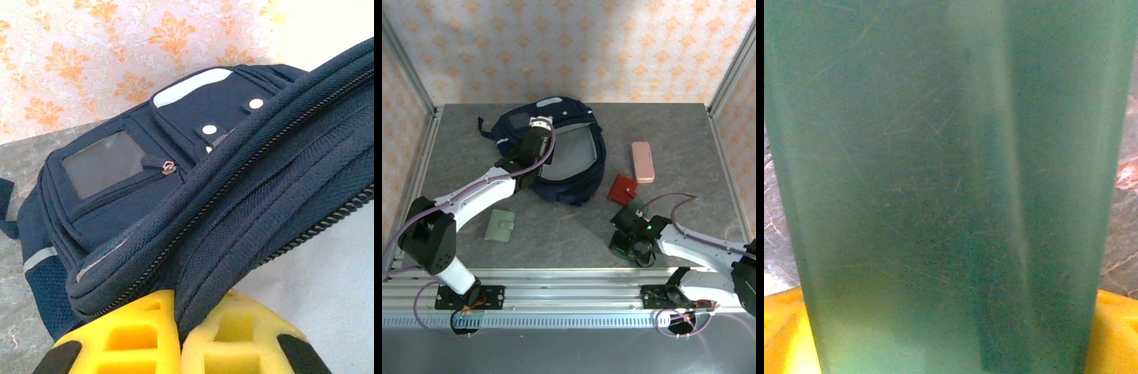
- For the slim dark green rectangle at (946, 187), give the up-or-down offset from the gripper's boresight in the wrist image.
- 1.7 in up.
